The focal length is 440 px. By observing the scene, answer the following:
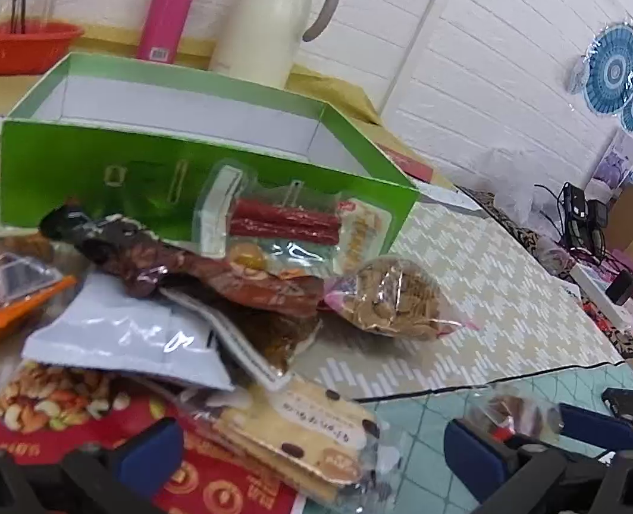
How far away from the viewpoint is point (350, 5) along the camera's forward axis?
0.742 metres

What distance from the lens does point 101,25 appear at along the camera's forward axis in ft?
1.975

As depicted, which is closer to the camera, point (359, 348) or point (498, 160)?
point (359, 348)

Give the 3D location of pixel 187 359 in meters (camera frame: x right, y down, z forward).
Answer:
(-0.049, 0.038, 0.159)

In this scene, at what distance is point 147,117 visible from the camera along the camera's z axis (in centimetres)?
41.4

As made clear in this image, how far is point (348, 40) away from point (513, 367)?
2.311 feet

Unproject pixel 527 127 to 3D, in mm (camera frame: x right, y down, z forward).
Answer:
(561, -366, 1065)

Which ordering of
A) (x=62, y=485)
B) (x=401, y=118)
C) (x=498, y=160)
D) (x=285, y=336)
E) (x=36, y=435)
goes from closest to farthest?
1. (x=62, y=485)
2. (x=36, y=435)
3. (x=285, y=336)
4. (x=401, y=118)
5. (x=498, y=160)

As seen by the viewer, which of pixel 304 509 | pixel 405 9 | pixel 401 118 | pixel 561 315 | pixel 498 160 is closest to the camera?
pixel 304 509

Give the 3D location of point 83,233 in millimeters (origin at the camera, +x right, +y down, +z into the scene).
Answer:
(-106, -13, 182)

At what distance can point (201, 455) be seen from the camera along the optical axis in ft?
0.483

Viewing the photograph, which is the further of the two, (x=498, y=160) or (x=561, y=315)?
(x=498, y=160)

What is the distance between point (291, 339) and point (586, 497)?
0.465 feet

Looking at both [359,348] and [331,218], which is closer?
[359,348]

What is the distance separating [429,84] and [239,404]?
90.2cm

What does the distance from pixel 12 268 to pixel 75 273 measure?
0.100 ft

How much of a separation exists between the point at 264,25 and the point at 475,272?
0.480 m

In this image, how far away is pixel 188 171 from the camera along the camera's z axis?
9.84 inches

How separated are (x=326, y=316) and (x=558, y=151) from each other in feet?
3.946

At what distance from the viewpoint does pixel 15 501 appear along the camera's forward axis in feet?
0.190

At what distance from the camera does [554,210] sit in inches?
40.71

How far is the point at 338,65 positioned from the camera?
81.4 cm

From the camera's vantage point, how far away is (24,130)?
0.651ft
